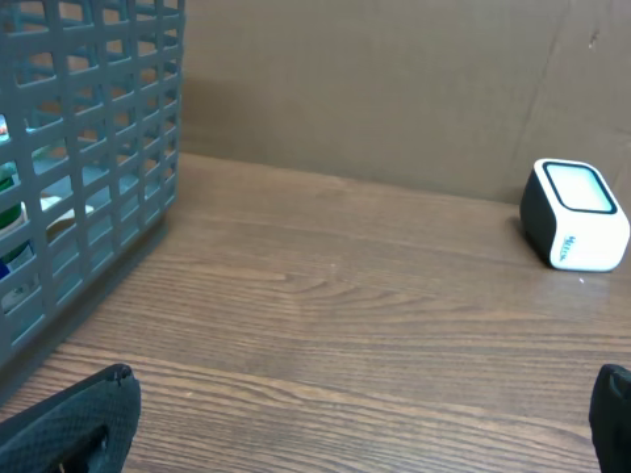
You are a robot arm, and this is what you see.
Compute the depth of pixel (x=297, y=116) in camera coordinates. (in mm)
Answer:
About 617 mm
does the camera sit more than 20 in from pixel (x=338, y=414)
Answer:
No
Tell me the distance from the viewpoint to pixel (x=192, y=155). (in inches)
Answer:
About 25.4 in
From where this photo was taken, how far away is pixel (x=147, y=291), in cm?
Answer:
About 37.8 cm
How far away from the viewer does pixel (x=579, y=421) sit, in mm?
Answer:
About 86 mm
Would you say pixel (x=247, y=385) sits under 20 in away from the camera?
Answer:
Yes
